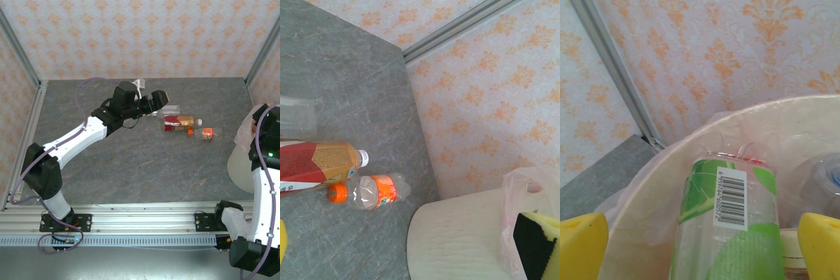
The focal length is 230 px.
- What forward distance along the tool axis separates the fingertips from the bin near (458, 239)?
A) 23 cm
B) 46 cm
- A
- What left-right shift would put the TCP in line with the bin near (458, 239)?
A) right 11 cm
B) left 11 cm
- A
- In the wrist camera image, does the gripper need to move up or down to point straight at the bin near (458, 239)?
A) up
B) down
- B
